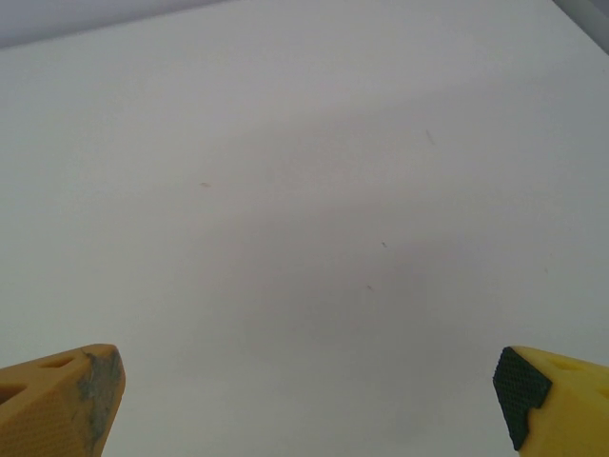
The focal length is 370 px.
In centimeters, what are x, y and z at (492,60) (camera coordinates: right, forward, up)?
(14.7, 29.2, 13.3)

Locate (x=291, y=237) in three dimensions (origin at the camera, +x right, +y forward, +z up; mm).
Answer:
(-9, 228, -6)

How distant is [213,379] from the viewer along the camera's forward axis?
0.190 metres

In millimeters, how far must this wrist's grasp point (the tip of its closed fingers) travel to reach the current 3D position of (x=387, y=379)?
103

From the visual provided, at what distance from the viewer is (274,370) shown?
18.9 cm

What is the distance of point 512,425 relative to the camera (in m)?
0.088

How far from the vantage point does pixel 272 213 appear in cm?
23.9

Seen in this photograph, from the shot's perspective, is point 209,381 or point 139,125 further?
point 139,125

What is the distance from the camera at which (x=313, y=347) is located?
0.193m

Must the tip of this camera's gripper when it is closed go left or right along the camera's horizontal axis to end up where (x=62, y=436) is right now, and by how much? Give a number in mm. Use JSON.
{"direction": "left", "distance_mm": 50}

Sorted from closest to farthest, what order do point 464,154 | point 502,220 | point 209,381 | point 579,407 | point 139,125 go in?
point 579,407, point 209,381, point 502,220, point 464,154, point 139,125

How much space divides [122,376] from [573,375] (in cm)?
10.5

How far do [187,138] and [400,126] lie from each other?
0.520 feet

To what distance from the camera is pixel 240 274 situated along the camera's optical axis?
219mm

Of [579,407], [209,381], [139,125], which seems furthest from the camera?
[139,125]

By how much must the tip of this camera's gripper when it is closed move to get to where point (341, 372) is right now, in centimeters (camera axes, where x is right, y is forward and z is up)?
(1.6, 9.2, -3.7)

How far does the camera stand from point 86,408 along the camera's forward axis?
3.21 inches

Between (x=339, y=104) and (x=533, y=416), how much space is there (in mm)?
246

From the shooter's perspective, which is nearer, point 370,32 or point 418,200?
point 418,200

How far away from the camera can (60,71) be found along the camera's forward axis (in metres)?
0.346

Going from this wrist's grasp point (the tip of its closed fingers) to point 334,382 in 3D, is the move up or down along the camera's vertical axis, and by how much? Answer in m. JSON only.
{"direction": "down", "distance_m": 0.041}

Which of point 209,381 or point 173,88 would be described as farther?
point 173,88

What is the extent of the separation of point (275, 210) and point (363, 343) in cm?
9.8

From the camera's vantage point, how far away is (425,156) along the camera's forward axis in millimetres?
249

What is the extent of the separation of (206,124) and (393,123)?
14.2 centimetres

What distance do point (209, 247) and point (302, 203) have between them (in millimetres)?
64

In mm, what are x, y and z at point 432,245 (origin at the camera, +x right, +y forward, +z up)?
(73, 216, -10)
